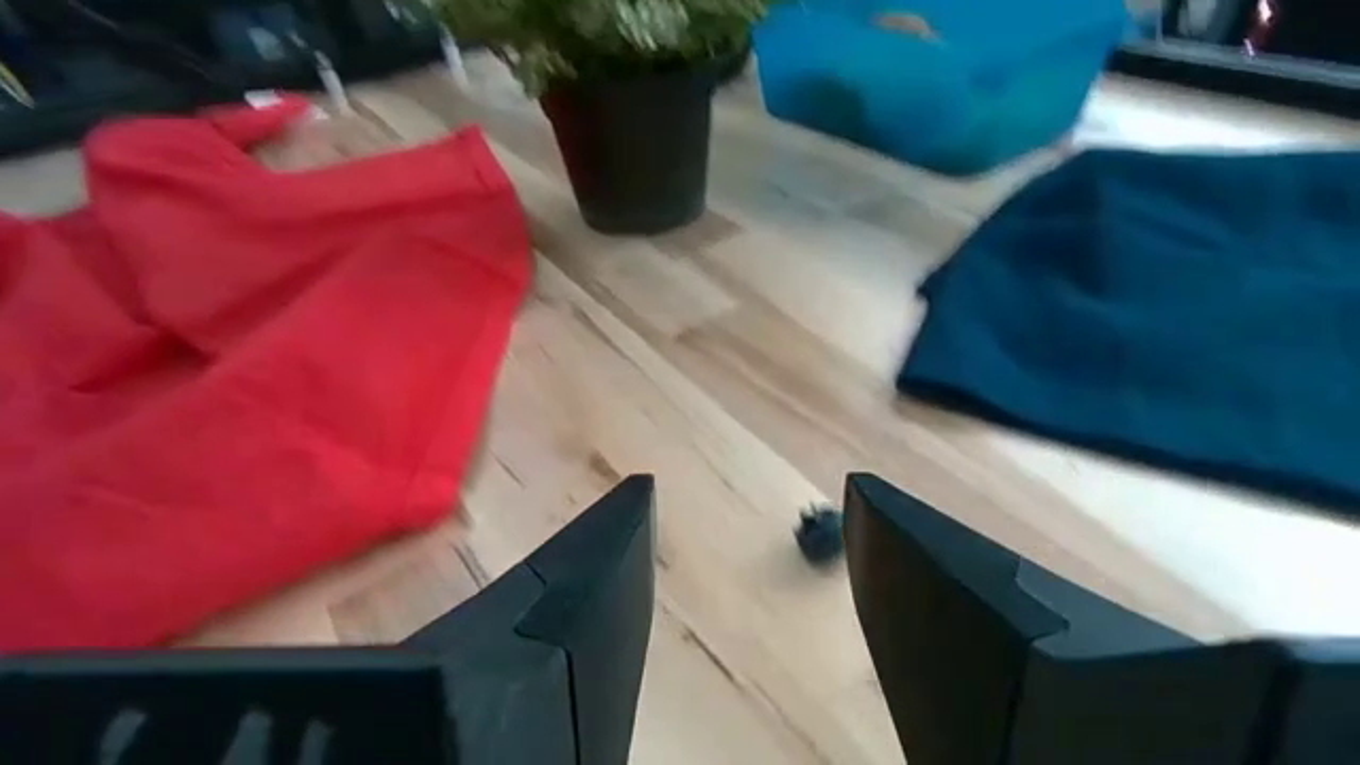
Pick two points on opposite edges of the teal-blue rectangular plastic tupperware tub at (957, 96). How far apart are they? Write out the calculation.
Real size ≈ 18.6 cm
Edge pixels: (763, 88), (1089, 88)
Size in the image = 1089 − 763 = 326 px
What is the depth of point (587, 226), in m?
0.352
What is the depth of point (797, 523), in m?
0.198
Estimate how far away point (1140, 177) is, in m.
0.280
